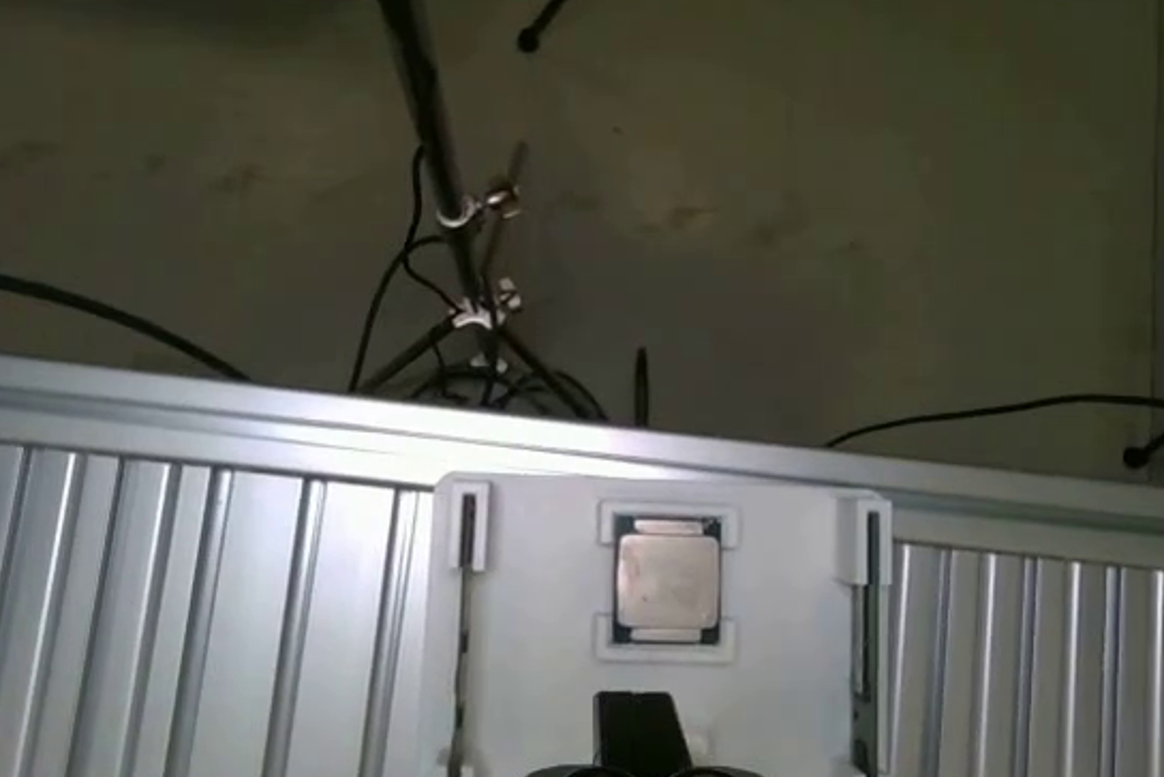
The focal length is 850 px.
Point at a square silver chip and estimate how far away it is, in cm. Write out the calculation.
Pixel: (668, 587)
Endpoints: (667, 521), (667, 641)
Span in pixels = 641 - 521 = 120 px
Physical span ≈ 4.8 cm
Depth = focal length * physical span / span in pixels = 850 * 4.8 / 120 = 34.0 cm
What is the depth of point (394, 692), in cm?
35.4
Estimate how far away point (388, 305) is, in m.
1.225
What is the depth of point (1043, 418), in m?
1.268
